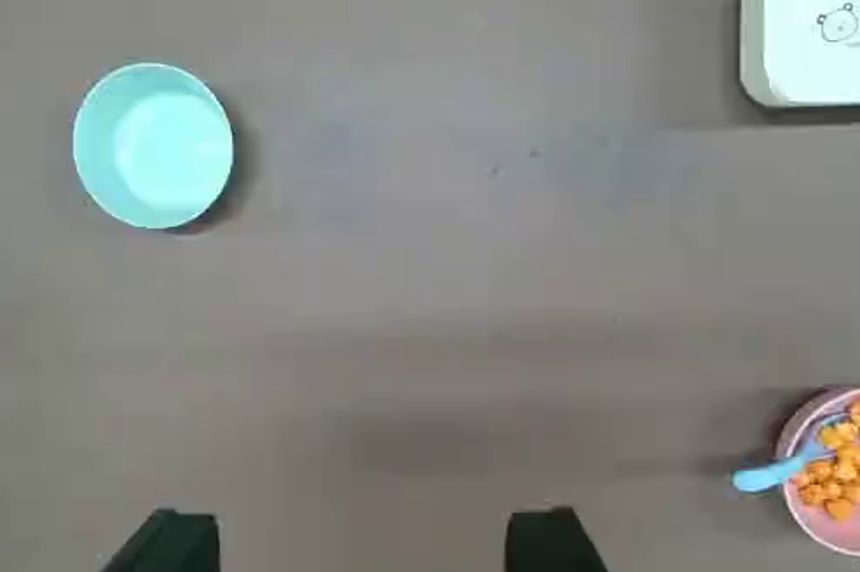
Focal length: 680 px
Calculate the distance from the green bowl located at (154, 145) to the spoon located at (775, 473). [inches] About 21.2 in
In this image, is the green bowl narrower than 3 in? (yes/no) No
